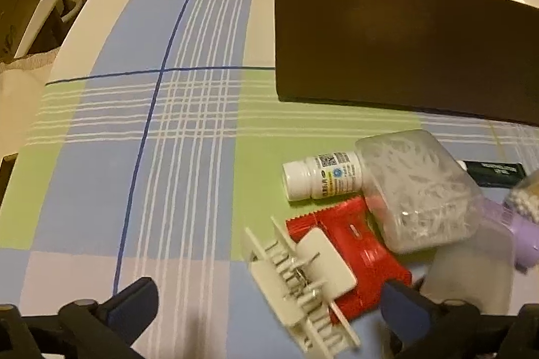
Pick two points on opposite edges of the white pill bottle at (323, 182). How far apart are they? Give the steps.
True size ≈ 2.7 cm
Opposite edges: (318, 155), (326, 198)
Size in pixels = √((326 − 318)² + (198 − 155)²) = 44 px
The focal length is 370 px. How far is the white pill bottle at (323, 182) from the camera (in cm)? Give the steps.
Distance from the camera = focal length × true size / size in pixels = 370 × 2.7 / 44 = 22.7 cm
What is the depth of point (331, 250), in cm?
17.7
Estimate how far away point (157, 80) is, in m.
0.30
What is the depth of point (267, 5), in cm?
35.6
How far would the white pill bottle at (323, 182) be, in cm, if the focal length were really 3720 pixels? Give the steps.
Distance from the camera = focal length × true size / size in pixels = 3720 × 2.7 / 44 = 228.3 cm
